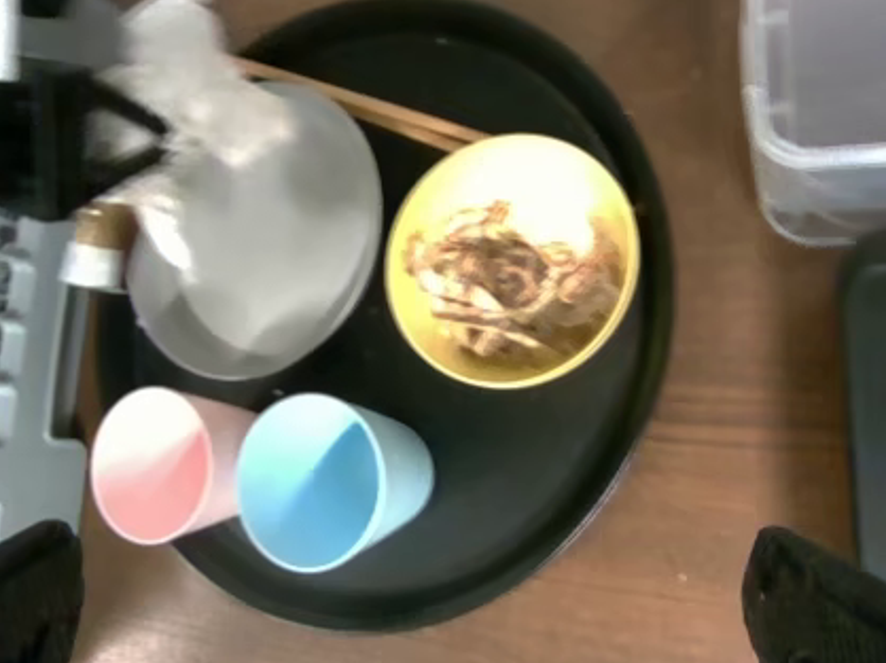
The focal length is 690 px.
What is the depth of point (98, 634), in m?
0.447
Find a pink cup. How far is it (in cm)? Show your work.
Pixel: (168, 437)
Endpoints: (152, 544), (181, 394)
Span in pixels = √((181 - 152)² + (544 - 394)²) = 153 px
True span ≈ 7.4 cm
Depth = focal length · true span / span in pixels = 690 · 7.4 / 153 = 33.4 cm
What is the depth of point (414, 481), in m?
0.334
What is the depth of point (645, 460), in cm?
33.0
